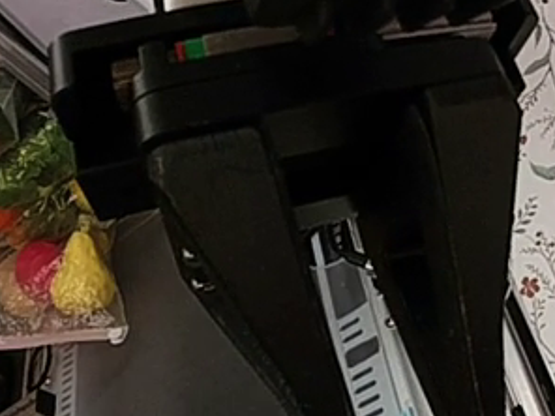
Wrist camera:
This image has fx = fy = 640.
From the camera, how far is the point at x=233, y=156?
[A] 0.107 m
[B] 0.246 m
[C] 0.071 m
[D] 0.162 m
[A] 0.107 m
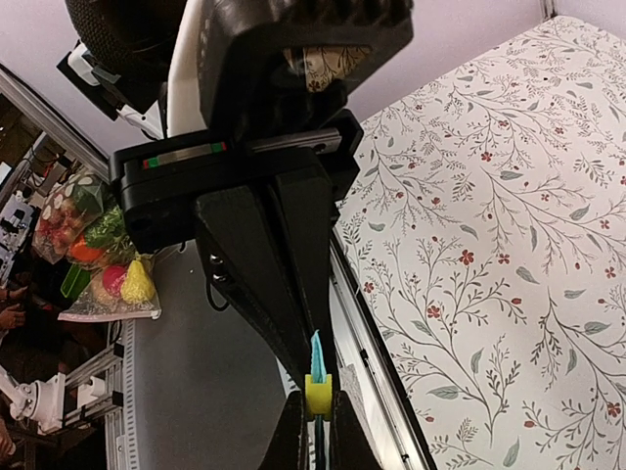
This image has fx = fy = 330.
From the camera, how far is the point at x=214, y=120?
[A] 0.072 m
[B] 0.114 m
[A] 0.072 m
